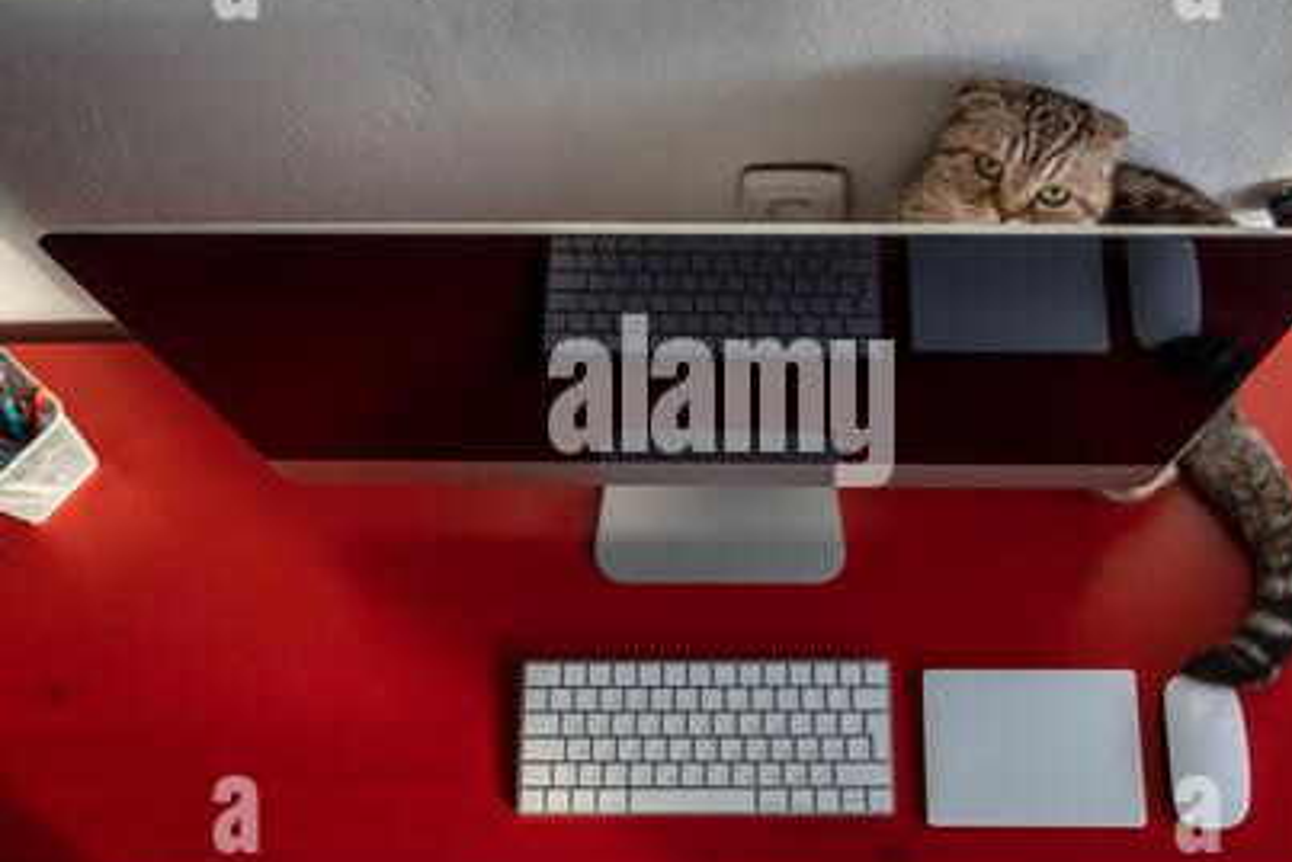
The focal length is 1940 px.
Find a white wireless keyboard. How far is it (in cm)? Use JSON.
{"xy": [706, 738], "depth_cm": 138.4}
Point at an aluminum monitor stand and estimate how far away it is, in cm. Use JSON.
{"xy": [719, 533], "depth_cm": 145.0}
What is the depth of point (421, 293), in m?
1.148
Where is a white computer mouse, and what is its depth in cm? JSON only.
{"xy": [1207, 754], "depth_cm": 137.4}
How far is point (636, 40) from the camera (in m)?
1.298
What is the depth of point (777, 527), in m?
1.454
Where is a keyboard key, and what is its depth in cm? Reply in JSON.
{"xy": [694, 802], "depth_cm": 137.1}
